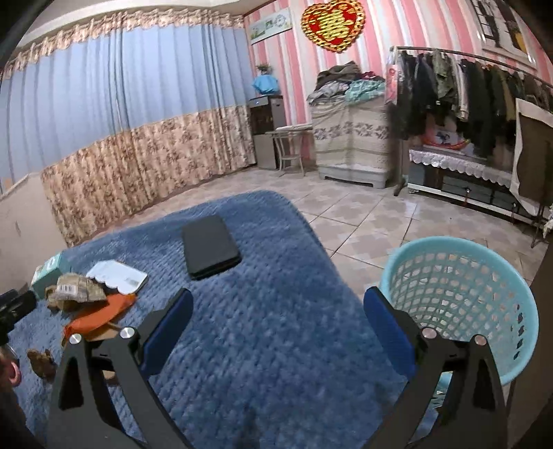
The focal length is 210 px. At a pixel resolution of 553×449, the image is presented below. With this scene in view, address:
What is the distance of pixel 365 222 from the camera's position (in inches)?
51.77

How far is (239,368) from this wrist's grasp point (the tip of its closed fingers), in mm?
101

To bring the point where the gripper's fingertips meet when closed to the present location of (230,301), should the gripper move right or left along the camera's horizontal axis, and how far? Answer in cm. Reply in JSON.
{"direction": "left", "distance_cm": 5.6}

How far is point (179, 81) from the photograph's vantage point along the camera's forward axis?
1.930m

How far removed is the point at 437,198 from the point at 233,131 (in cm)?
260.0

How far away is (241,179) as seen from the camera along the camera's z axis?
8.548 feet

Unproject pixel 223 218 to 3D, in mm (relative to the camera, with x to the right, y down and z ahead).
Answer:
(-104, -16, 402)

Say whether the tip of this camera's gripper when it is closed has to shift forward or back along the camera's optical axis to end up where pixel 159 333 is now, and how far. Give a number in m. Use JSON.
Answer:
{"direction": "back", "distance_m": 0.062}

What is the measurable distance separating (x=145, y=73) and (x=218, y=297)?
2697mm

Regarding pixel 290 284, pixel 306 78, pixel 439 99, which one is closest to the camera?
pixel 290 284

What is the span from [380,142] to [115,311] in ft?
6.479

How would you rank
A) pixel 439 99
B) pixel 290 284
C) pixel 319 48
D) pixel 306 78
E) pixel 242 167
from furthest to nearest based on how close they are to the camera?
pixel 242 167 → pixel 306 78 → pixel 319 48 → pixel 439 99 → pixel 290 284

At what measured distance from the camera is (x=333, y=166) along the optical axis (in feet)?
6.633

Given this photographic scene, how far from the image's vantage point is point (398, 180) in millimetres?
1847

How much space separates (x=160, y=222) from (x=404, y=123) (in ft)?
5.629

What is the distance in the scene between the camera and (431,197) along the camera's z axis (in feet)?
5.032

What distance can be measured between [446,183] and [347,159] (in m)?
0.974

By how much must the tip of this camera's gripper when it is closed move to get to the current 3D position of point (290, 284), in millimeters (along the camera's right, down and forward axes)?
(14, 31, 116)

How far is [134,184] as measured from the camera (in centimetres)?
196.7

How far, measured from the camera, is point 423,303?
1.010ft

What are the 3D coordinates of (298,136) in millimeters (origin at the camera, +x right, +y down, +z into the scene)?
(259, -1112, 2475)

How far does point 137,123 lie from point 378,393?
8.747ft

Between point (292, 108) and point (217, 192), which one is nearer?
point (217, 192)

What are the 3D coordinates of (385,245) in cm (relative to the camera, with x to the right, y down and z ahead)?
(59.4, 10.6, 106.9)

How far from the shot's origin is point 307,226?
1.336 ft

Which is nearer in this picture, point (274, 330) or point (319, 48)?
point (274, 330)

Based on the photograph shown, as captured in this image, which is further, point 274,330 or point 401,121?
point 401,121
